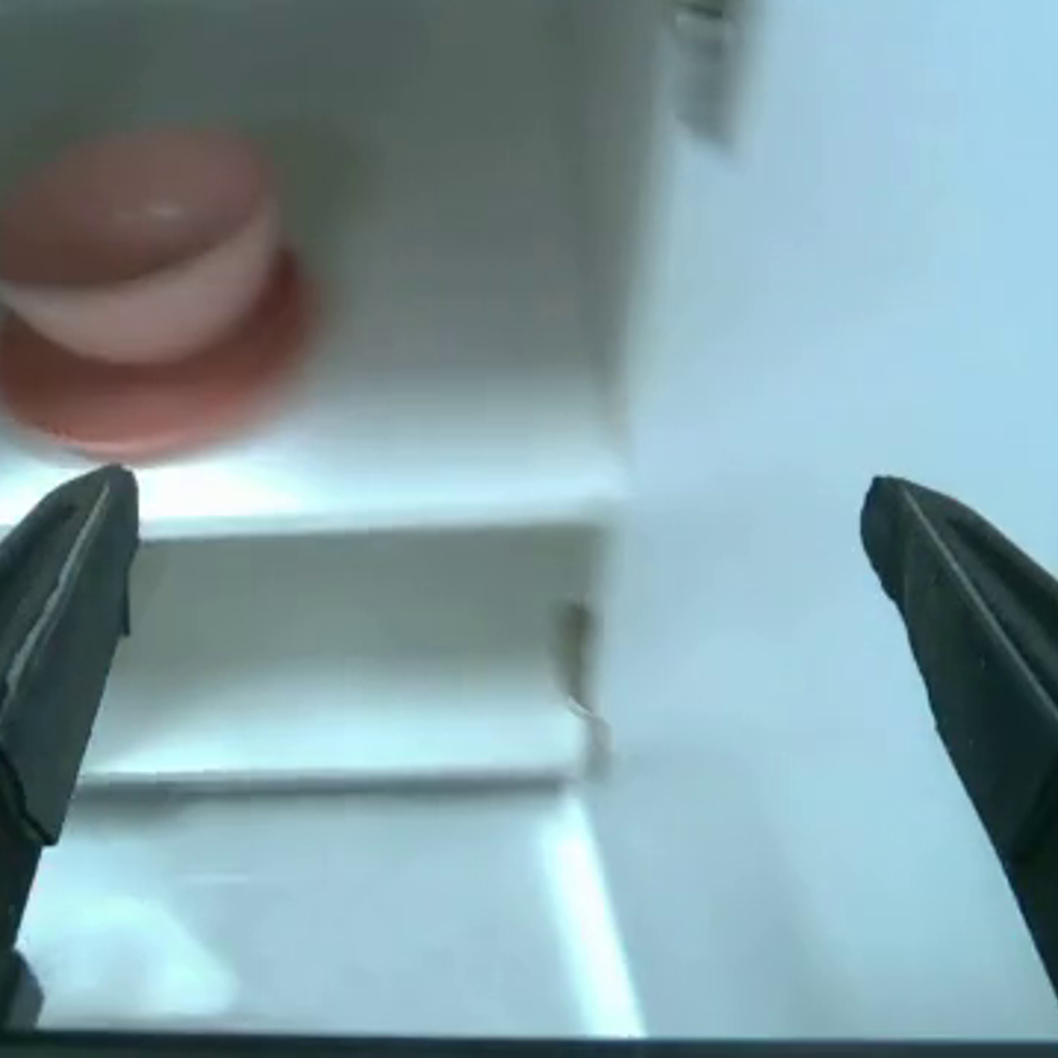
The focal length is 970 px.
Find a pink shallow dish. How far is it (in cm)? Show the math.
Location: (122, 411)
Edge pixels: (2, 402), (308, 338)
Size in the image = √((308 − 2)² + (402 − 338)²) = 313 px
Physical size ≈ 15.2 cm
Depth = focal length × physical size ÷ size in the image = 970 × 15.2 ÷ 313 = 47.1 cm
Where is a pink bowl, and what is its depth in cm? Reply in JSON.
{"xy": [134, 237], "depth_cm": 51.5}
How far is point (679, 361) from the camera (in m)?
0.326
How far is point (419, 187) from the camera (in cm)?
59.6
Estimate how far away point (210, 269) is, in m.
0.426
